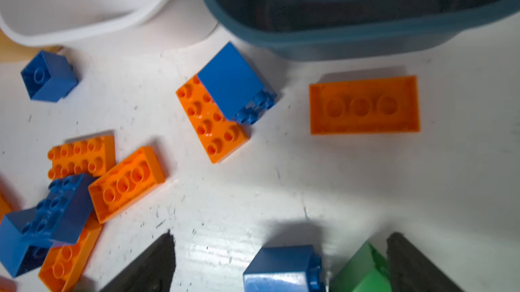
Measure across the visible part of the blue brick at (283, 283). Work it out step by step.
True size ≈ 4.5 cm
Endpoints: (243, 286), (322, 282)
Apparent size = √((322 - 243)² + (286 - 282)²) = 79 px
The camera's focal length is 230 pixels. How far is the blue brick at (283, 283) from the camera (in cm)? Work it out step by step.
Depth = focal length · true size / apparent size = 230 · 4.5 / 79 = 13.1 cm
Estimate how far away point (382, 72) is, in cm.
15.2
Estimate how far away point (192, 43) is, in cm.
18.1
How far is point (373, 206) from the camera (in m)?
0.146
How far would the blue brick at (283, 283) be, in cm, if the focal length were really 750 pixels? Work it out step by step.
Depth = focal length · true size / apparent size = 750 · 4.5 / 79 = 42.7 cm
